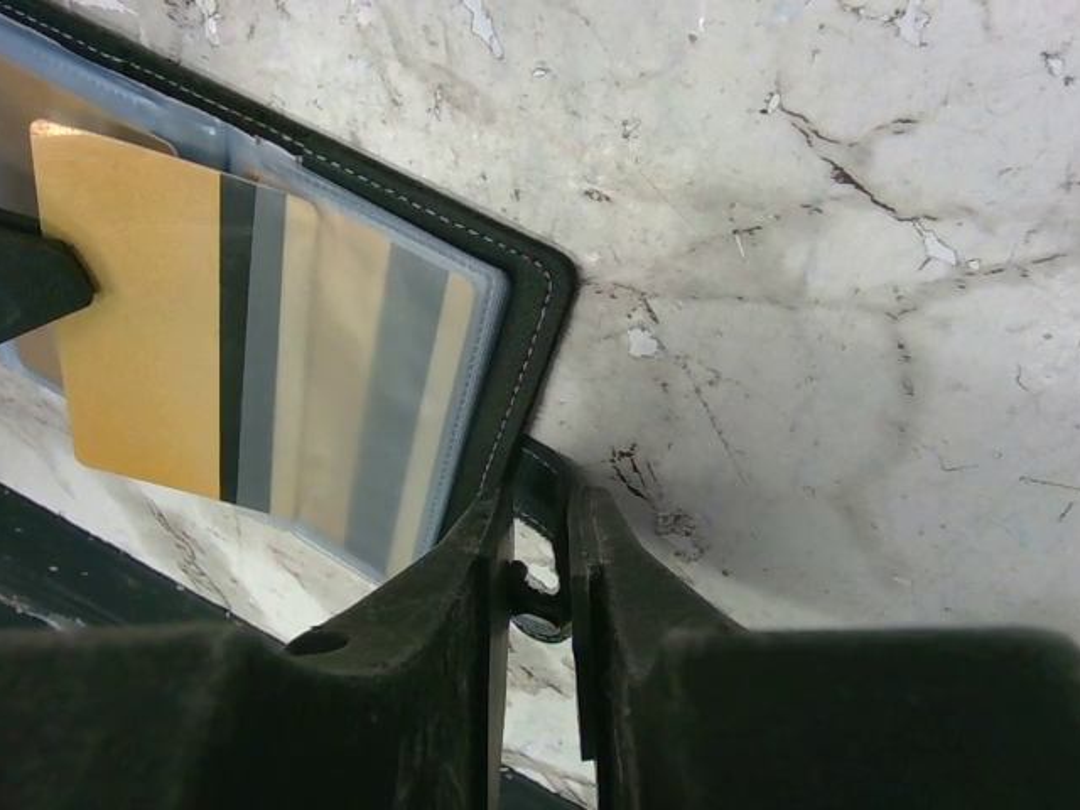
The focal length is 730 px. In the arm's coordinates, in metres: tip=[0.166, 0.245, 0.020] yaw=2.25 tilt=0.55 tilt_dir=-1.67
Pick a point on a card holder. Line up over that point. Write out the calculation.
Card holder: pixel (172, 113)
Spot straight below the gripper: (562, 478)
Offset right in the picture: about -0.079 m
Offset up in the picture: about 0.071 m
Picture right, in the arm's axes = (cos(yaw), sin(yaw)) = (cos(2.25), sin(2.25)) = (-0.628, 0.778)
Picture up, in the arm's axes = (-sin(yaw), cos(yaw)) = (-0.778, -0.628)
Move = offset right * picture right + offset up * picture up = -0.079 * (-0.628, 0.778) + 0.071 * (-0.778, -0.628) = (-0.006, -0.106) m
Goal = tip + move = (0.166, 0.245) + (-0.006, -0.106) = (0.160, 0.139) m
Length of the move = sqrt((-0.006)^2 + (-0.106)^2) = 0.106 m
Lined up to begin with (within 0.02 m)? 0.106 >= 0.02, so no
